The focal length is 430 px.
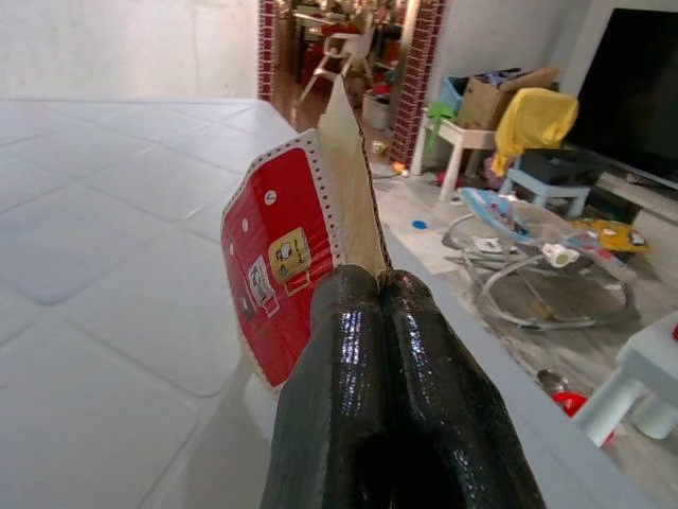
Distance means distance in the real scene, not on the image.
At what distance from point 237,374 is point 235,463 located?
1.86 inches

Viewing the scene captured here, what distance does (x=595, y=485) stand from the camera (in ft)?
0.60

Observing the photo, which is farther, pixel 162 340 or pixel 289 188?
pixel 162 340

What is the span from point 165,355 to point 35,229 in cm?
16.8

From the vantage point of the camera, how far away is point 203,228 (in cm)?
33.3

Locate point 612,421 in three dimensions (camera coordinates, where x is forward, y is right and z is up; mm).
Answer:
(785, 497, -306)

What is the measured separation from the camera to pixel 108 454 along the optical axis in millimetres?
169

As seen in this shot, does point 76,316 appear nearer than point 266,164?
No

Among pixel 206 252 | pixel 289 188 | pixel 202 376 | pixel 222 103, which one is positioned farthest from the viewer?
pixel 222 103

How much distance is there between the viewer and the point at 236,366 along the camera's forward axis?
0.22 m

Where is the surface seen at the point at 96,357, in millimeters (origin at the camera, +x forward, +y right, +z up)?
(212, -121, -51)

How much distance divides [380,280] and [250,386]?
0.436 ft

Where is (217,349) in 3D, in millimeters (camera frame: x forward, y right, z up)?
(225, -65, -50)

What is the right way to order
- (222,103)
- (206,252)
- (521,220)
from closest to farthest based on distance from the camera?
(206,252)
(222,103)
(521,220)

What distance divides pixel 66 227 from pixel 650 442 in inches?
51.81

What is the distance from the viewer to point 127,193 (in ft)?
1.20

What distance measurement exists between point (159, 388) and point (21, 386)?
0.194ft

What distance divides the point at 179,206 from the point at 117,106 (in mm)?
330

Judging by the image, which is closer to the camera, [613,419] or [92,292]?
[92,292]

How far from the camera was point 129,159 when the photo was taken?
0.43 metres

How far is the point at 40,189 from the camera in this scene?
0.35m

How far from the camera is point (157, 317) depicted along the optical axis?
0.24 metres

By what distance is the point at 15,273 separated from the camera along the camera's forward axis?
259mm
